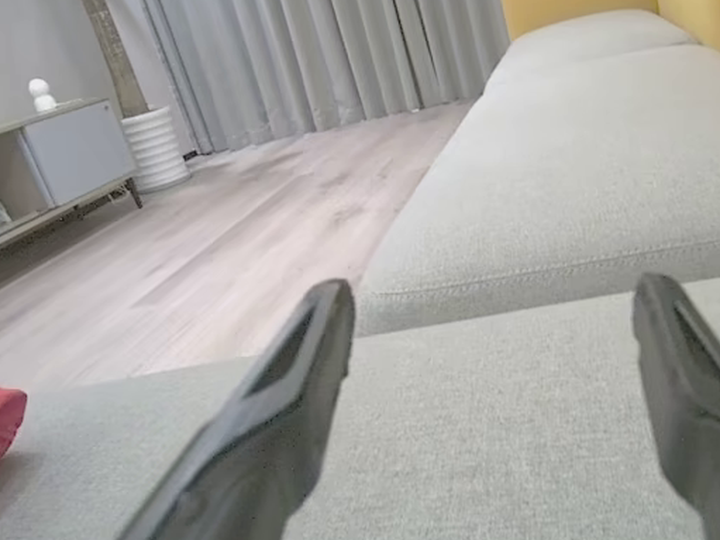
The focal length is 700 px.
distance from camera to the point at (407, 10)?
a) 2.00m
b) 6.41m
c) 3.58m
c
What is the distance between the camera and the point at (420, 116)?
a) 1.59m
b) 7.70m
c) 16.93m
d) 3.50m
d
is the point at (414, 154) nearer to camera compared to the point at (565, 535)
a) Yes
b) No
b
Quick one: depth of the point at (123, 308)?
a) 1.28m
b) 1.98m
b
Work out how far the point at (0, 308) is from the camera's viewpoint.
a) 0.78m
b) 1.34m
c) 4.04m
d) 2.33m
d
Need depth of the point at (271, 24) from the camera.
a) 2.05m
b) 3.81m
b
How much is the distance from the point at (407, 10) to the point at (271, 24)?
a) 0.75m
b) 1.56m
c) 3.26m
a
